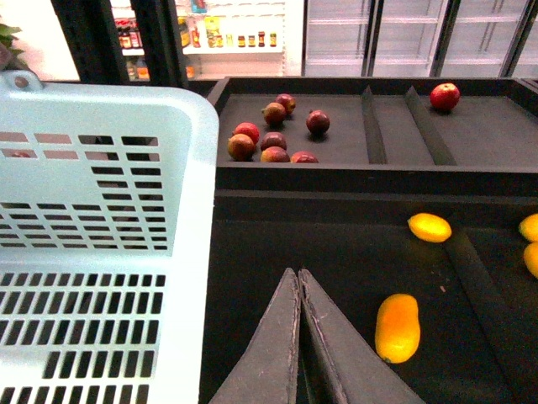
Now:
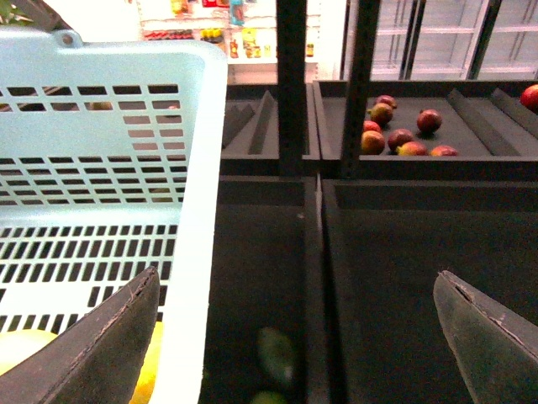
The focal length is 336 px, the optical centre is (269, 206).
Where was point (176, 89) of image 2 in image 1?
[156, 142]
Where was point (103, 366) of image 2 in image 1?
on the gripper
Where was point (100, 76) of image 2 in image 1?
[62, 124]
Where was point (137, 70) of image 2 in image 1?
[108, 120]
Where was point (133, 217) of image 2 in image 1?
[107, 267]
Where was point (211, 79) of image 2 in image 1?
[195, 142]
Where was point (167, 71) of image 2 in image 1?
[144, 123]
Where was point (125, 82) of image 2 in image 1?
[93, 131]
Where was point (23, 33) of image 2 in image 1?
out of view
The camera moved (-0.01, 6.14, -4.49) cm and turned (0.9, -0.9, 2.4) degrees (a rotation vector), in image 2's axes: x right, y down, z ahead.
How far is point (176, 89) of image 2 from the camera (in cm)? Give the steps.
Match in image 1: (156, 142)
Lens distortion: small
Corrected for the turn = (156, 142) rotated by (-0.9, 0.9, -2.4) degrees = (160, 152)
Shift in y = 152 − 89 = 63 px
Pixels from centre = 152 − 206 = -54 px
Depth = (focal length × move down − pixels from centre × move ahead) / shift = (336 × 6.14 − (-54) × (-4.49)) / 63 = (2063.04 − 242.46) / 63 = 1820.58 / 63 = 28.9 cm
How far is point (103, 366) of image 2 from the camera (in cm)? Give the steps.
Match in image 1: it moves with the camera, so can't triangulate
Estimated depth ≈ 7.2 cm
